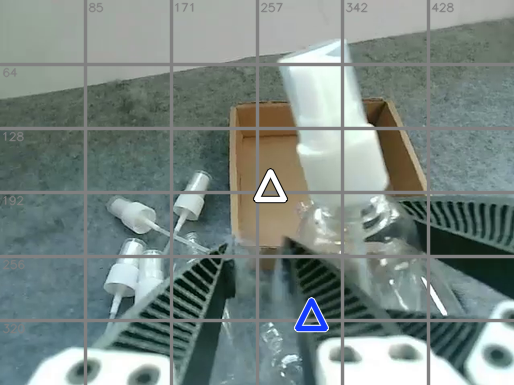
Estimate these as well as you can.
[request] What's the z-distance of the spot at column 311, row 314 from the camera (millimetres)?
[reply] 96mm
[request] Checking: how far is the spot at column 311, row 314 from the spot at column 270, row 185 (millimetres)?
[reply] 330mm
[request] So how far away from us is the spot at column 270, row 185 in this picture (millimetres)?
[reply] 423mm
